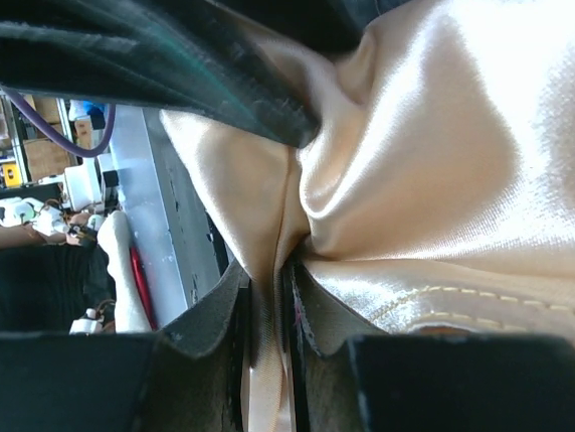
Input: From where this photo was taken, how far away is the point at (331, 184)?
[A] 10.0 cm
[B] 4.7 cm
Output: [A] 10.0 cm
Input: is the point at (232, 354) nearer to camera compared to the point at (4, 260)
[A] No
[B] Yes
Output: [B] Yes
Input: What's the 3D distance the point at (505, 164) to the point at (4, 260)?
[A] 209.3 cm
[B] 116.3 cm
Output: [B] 116.3 cm
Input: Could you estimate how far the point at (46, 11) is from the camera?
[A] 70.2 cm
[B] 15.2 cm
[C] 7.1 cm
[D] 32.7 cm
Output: [C] 7.1 cm
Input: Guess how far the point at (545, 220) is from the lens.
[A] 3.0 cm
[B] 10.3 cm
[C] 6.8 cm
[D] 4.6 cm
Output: [C] 6.8 cm
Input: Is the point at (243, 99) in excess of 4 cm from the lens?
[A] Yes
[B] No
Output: [A] Yes
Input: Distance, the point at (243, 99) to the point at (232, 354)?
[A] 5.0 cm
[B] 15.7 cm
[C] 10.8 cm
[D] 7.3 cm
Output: [A] 5.0 cm
